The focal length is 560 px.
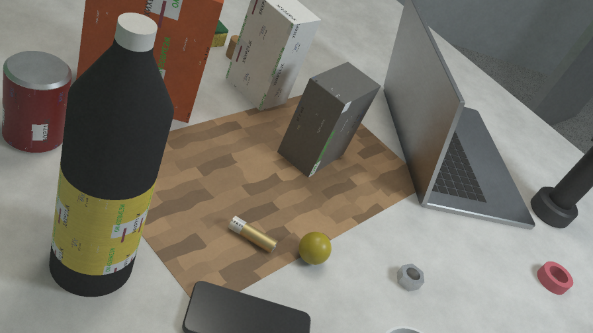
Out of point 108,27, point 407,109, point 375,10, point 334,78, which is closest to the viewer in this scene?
point 108,27

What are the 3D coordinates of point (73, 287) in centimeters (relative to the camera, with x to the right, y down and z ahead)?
(-23.3, 12.7, 58.7)

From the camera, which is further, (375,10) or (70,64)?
(375,10)

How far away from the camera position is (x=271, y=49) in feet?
2.903

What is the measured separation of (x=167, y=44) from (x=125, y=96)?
1.132 feet

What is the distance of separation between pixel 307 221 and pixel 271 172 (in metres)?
0.101

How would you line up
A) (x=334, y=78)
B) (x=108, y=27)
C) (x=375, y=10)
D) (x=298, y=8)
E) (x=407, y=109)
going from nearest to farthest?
(x=108, y=27), (x=334, y=78), (x=298, y=8), (x=407, y=109), (x=375, y=10)

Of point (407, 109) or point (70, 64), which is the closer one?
point (70, 64)

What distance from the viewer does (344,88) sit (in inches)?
31.63

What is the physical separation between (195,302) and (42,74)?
0.320 metres

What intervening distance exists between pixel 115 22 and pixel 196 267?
344 mm

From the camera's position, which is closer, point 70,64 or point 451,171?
point 70,64

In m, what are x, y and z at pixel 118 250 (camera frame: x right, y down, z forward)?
(-0.177, 0.084, 0.560)

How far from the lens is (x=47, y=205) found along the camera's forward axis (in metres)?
0.663

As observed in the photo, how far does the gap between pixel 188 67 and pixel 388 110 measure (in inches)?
17.77

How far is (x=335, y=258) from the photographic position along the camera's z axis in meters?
0.763

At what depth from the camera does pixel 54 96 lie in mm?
662

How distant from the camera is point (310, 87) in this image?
2.614 ft

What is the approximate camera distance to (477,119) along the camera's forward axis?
3.850 ft

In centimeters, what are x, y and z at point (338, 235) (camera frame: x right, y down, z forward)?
(5.9, 9.8, 79.6)

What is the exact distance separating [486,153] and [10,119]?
819 mm

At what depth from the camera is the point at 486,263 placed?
0.865 meters

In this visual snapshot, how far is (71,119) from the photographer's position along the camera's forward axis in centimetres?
46.1
